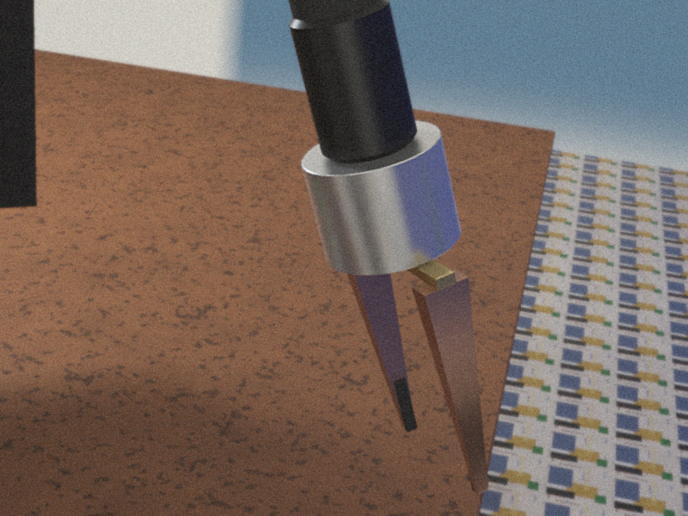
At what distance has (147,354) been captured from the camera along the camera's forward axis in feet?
3.928

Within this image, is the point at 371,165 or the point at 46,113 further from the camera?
the point at 46,113

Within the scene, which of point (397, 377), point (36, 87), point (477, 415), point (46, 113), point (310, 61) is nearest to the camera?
point (310, 61)

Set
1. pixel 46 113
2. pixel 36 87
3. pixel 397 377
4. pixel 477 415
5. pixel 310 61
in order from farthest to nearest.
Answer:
pixel 36 87
pixel 46 113
pixel 397 377
pixel 477 415
pixel 310 61

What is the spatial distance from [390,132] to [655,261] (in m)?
3.557

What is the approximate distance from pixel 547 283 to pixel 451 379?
3198 mm

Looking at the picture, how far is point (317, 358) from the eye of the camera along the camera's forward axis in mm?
1225

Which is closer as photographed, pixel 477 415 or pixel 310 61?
pixel 310 61

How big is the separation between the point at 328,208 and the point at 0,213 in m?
1.056

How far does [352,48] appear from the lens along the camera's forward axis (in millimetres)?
491

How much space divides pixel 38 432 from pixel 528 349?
2344 millimetres

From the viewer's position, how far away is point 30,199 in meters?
1.157

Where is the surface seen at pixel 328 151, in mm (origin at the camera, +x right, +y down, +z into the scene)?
(-7, -47, 519)

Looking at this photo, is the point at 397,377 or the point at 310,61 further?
the point at 397,377

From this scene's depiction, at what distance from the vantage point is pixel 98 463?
101.9 centimetres

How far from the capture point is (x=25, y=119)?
112.1 centimetres

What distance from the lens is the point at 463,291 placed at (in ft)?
1.693

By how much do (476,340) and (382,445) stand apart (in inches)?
9.75

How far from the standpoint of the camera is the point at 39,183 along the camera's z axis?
5.212ft

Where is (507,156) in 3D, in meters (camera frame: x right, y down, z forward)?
(0.263, -0.163, 1.885)

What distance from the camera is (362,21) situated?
48.8cm

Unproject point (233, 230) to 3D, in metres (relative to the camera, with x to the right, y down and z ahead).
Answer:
(-0.142, -0.036, 1.508)

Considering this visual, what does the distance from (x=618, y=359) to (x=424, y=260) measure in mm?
2846
